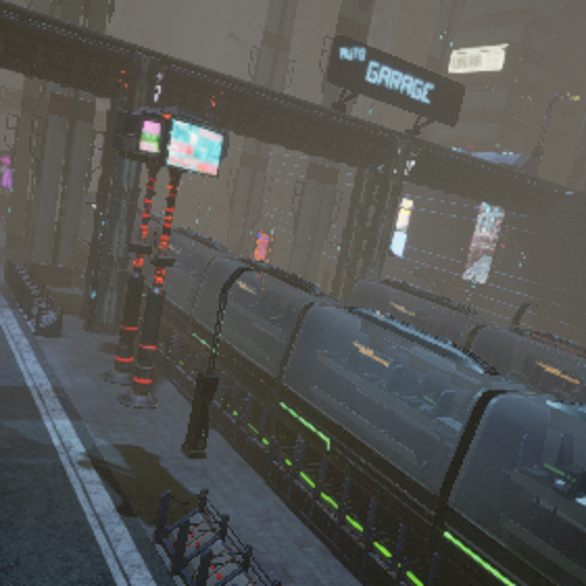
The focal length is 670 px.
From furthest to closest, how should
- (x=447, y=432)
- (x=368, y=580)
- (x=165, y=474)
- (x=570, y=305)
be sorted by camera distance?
(x=570, y=305) → (x=165, y=474) → (x=447, y=432) → (x=368, y=580)

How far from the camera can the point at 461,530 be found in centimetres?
1375

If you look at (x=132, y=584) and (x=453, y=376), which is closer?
(x=132, y=584)

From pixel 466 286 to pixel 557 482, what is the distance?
35.7m

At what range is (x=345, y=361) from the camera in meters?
19.3

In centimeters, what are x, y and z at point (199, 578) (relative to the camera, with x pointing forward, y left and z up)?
(1214, 171, -532)

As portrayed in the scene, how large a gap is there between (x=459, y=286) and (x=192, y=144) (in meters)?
32.1

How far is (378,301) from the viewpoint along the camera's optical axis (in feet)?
98.4

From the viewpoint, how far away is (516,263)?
44782mm

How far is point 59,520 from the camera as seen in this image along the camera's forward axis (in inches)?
580

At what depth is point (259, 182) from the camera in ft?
180

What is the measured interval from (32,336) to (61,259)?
11.4 m

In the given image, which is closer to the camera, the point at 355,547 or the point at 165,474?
the point at 355,547

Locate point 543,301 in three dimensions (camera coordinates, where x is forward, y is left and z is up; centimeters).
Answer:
(4212, -1636, -62)

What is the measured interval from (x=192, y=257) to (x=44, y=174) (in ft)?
38.5

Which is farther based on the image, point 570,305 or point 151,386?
point 570,305

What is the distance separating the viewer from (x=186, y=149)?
21.4m

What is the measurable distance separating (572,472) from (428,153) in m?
25.4

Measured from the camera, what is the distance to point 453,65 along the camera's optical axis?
2754 inches

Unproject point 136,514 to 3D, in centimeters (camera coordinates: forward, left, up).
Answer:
(1558, 360, -521)

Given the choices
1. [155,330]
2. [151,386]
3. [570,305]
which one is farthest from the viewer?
[570,305]

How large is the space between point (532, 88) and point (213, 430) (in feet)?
184

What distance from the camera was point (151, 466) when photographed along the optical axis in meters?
18.3
